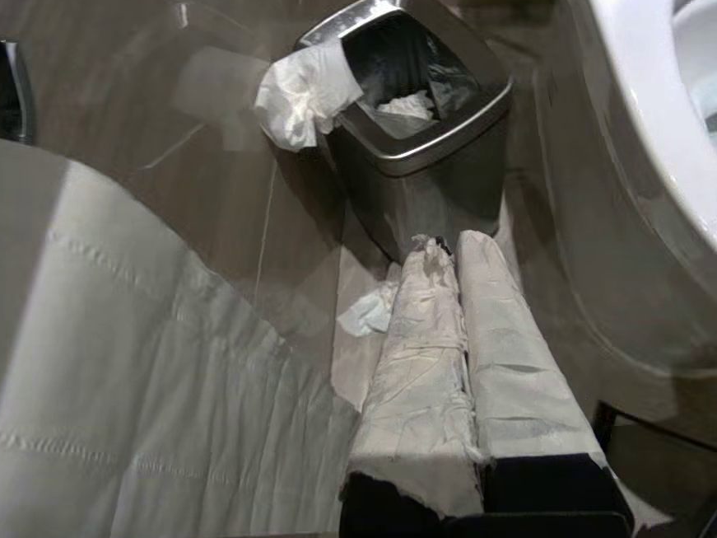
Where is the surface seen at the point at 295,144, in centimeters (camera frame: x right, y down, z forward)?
(-6.4, -12.9, 56.9)

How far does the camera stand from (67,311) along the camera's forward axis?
158mm

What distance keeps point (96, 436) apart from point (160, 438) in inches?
1.31

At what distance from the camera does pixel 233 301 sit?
25.3 centimetres

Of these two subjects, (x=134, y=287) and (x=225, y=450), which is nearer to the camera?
(x=134, y=287)

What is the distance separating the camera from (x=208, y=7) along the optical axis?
440 millimetres

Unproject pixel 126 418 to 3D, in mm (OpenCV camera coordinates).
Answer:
(-75, 49, 180)

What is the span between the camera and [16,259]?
0.495 ft

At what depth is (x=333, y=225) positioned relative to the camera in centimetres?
81.5

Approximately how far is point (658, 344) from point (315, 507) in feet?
1.528

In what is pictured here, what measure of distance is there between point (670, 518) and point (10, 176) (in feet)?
2.320

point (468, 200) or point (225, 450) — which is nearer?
point (225, 450)

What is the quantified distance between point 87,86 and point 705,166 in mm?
375

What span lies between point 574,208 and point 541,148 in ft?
0.646

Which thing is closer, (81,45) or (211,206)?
(81,45)

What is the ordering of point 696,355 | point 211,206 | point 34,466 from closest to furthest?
point 34,466, point 211,206, point 696,355

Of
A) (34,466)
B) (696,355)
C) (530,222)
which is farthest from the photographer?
(530,222)

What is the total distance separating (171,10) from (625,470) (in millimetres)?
660

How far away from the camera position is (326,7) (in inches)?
30.37

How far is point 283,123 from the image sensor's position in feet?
1.808

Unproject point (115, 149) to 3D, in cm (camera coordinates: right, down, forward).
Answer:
(-14.2, -7.0, 32.9)

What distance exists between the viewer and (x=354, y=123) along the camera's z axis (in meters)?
0.555

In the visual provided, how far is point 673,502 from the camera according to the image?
59.4cm
